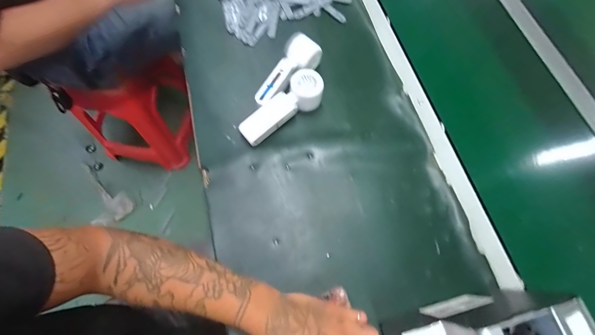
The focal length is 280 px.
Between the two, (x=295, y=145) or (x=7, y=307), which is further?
(x=295, y=145)

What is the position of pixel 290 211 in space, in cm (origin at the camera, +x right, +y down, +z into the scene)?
(-1.1, 7.3, 46.1)

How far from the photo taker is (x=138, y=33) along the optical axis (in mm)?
713

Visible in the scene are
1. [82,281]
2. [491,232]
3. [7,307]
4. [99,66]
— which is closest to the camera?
[7,307]

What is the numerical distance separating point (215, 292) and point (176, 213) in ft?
3.24

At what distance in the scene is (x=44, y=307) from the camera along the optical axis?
0.933 ft

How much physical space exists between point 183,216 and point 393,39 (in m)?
1.06

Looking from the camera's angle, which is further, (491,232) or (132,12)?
(132,12)

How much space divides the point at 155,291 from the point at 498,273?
48.4cm

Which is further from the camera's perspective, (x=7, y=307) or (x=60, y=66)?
(x=60, y=66)

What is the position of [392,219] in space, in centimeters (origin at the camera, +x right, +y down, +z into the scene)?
(15.7, 8.6, 46.4)

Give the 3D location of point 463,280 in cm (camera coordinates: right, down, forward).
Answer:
(25.0, 17.0, 42.1)

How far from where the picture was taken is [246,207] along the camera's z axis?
0.46m

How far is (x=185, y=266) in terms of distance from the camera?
1.144 ft

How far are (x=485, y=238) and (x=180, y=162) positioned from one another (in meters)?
1.15

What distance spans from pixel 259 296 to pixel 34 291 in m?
0.22

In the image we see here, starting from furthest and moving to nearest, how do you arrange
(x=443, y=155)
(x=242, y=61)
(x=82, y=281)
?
(x=242, y=61), (x=443, y=155), (x=82, y=281)

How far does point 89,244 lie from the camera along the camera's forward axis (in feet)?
1.10

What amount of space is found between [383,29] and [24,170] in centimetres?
160.3

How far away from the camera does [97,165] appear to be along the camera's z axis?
124.8 cm

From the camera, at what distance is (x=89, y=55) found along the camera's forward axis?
2.304 feet

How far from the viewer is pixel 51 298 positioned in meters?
0.29

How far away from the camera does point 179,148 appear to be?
1200mm
